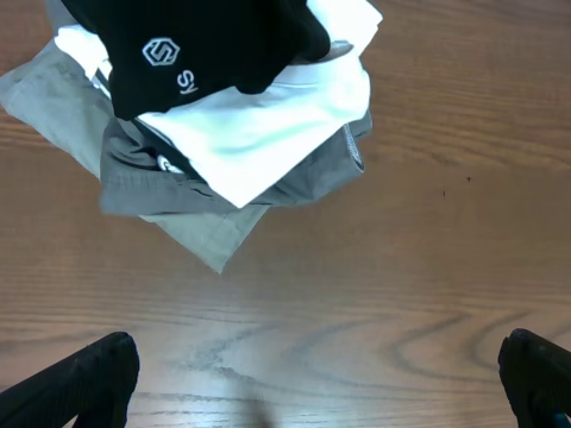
to reach the white garment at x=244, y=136 do the jaws go right? Write 1 for yes and 0 for no.
0

Find the left/right offset of the black fabric at x=218, y=45 relative to the tips of the gripper.
2.7 in left.

How far does the TCP still need to travel forward to reach the level of the black fabric at x=218, y=45?
8.5 in.

What's the left/right, up/down, in/out move that gets the jaws onto the small white logo at x=159, y=49?
4.1 in left, 2.3 in up and 7.9 in forward.

